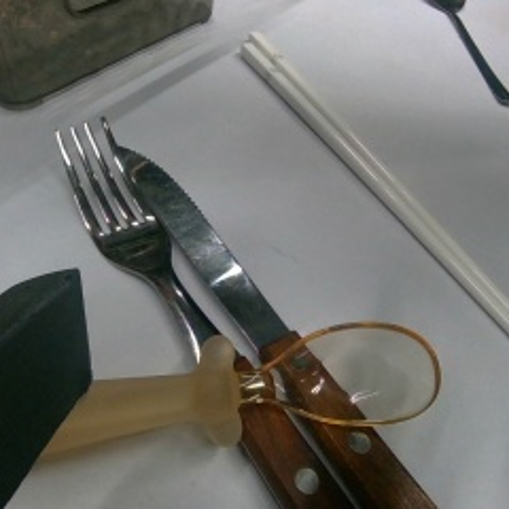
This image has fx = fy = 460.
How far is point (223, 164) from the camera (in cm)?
19.9
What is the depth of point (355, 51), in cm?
29.2
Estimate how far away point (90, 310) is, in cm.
14.2
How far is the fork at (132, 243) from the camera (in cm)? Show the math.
True span ≈ 2.1 cm
Opposite edges: (107, 256), (162, 228)
Span in pixels = √((162 - 107)² + (256 - 228)²) = 62 px
Depth = focal length × true span / span in pixels = 460 × 2.1 / 62 = 15.6 cm
